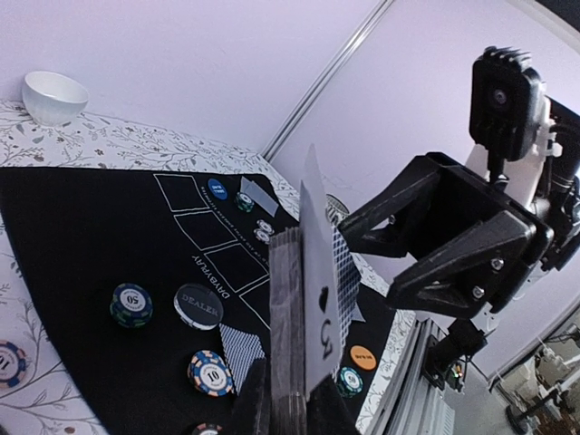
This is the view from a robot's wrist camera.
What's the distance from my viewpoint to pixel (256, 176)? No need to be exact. ~730 mm
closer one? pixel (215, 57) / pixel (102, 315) pixel (102, 315)
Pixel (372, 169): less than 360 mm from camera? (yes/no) no
